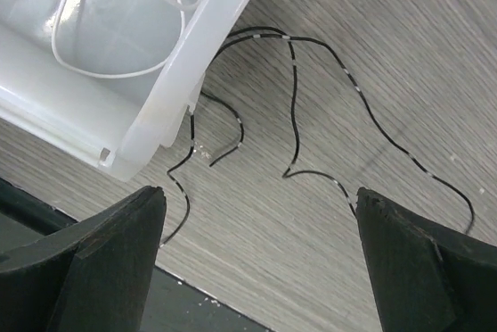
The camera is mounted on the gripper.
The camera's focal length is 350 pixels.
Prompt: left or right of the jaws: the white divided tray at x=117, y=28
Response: left

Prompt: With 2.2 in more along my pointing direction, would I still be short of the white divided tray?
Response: Yes.

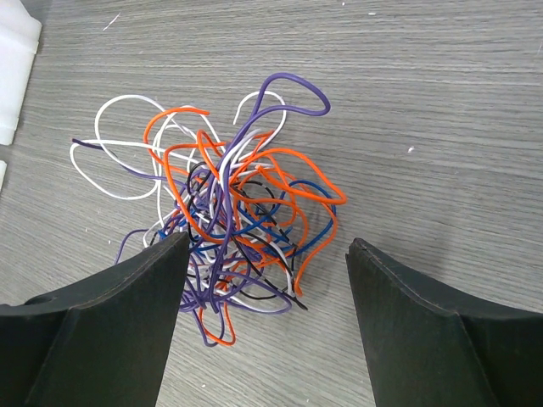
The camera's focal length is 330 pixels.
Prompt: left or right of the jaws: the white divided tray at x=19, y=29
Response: left

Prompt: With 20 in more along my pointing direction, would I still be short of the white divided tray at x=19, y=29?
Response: No.

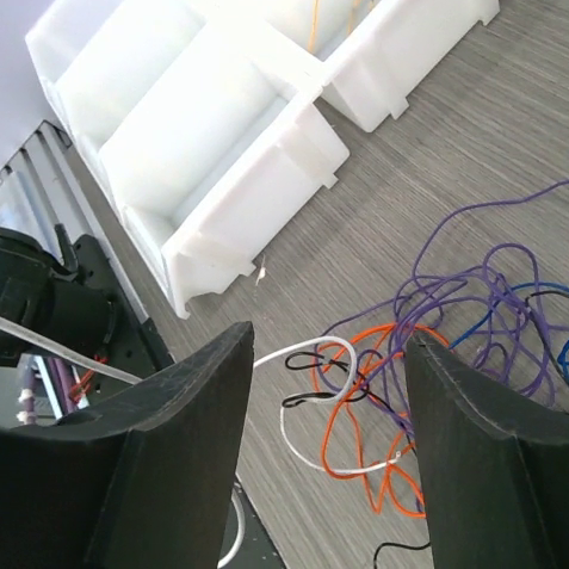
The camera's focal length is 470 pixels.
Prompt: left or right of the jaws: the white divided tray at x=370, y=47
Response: right

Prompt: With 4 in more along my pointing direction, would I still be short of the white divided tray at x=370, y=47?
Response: Yes.

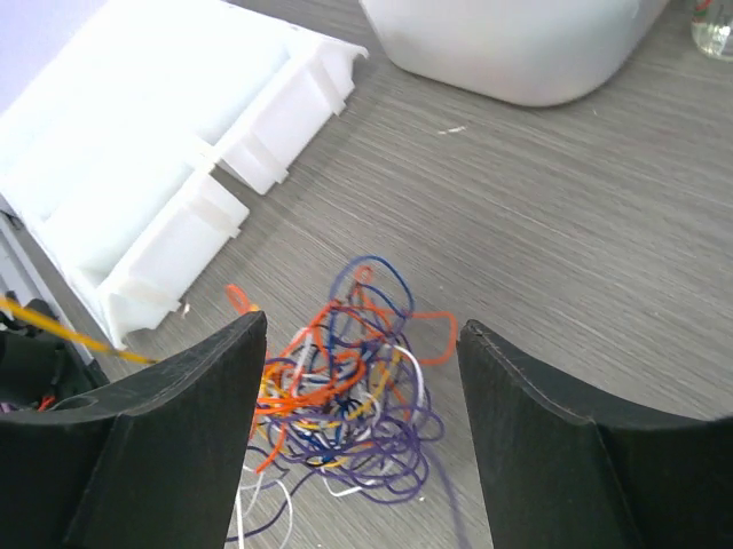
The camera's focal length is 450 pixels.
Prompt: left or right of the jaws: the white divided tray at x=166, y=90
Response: left

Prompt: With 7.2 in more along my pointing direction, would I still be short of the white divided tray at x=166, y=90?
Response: Yes.

